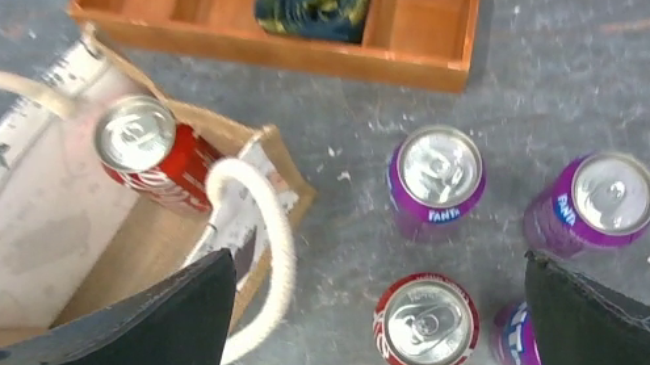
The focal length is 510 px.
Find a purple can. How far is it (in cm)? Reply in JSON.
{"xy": [599, 205], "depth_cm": 32.0}
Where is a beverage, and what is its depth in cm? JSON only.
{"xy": [424, 317], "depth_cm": 29.9}
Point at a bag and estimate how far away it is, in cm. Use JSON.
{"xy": [62, 242], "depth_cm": 37.8}
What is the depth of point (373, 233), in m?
0.432
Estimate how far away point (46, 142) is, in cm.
32.4
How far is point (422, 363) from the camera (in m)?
0.297
